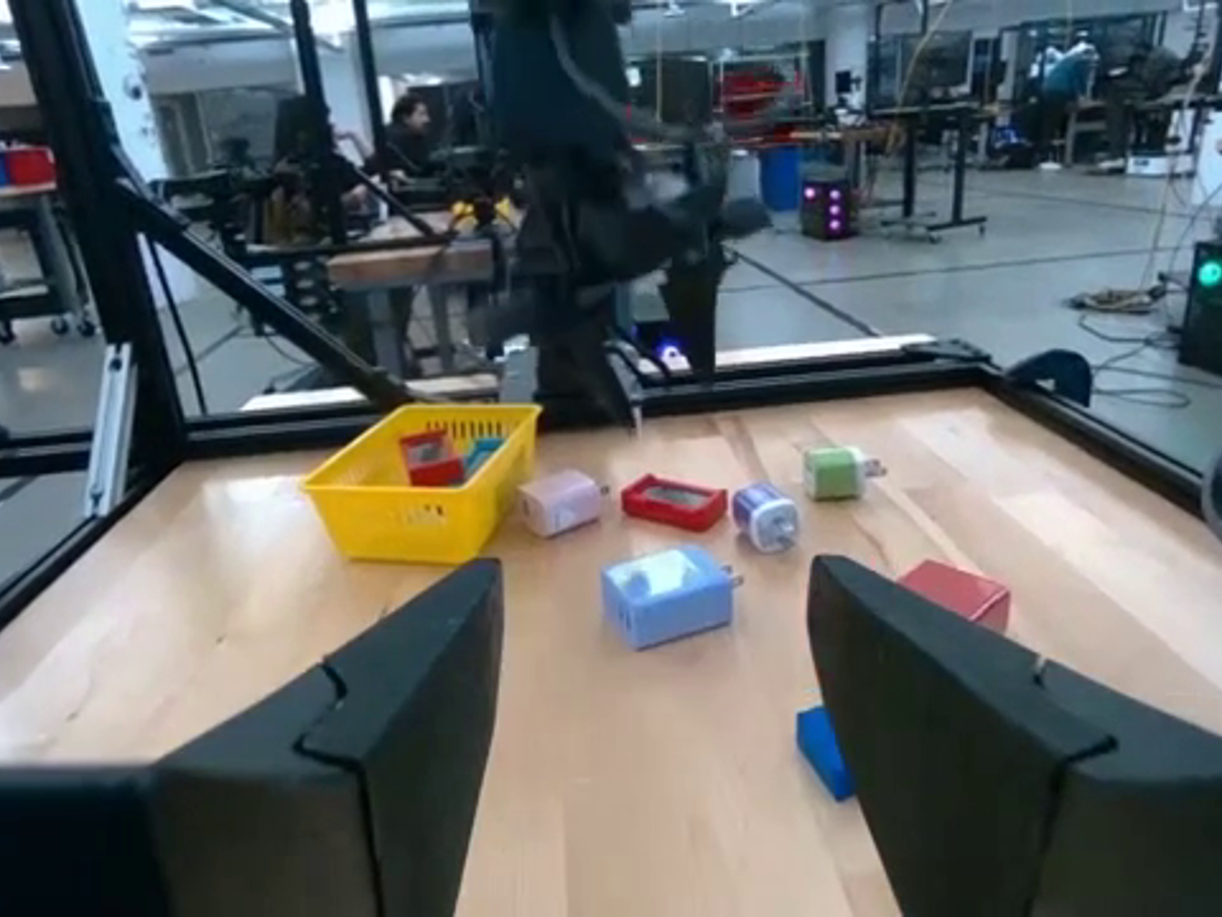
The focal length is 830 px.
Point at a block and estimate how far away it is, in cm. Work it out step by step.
Position in the image: (808, 742)
Opposite edges: (805, 711), (841, 801)
Span in pixels = sqrt((841 - 805)^2 + (801 - 711)^2) = 97 px
True span: about 3.6 cm
Depth = focal length * true span / span in pixels = 830 * 3.6 / 97 = 30.8 cm
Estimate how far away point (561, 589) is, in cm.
47.1
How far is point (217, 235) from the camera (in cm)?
188.6
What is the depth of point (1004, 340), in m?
3.587
